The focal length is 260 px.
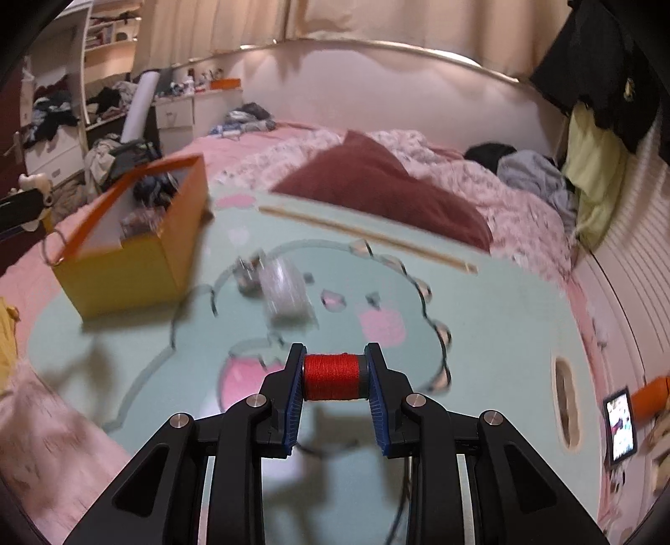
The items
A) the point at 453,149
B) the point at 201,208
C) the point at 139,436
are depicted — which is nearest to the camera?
the point at 139,436

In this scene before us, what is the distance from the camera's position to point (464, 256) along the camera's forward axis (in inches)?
10.98

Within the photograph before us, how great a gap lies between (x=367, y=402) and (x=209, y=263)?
189mm

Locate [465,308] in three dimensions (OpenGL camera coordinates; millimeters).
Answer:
(120, -22, -216)

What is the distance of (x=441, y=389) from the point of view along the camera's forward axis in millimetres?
155

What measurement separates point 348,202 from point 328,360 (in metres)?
0.27

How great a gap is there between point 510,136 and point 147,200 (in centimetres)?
140.2

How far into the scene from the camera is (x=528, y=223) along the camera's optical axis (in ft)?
1.95

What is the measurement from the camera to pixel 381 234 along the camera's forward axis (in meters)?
0.29

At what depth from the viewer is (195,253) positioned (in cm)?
23.8

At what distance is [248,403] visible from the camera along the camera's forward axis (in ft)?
0.23

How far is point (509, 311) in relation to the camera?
0.22m

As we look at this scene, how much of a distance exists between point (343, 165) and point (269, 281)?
251 mm

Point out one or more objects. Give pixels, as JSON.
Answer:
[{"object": "red thread spool", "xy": [333, 377]}]

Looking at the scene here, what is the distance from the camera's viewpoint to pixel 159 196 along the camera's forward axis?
0.27m

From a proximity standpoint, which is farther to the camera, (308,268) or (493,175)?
(493,175)

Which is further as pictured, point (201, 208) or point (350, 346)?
point (201, 208)

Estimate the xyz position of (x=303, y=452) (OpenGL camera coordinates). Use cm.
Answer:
(-1.8, -9.2, -11.9)
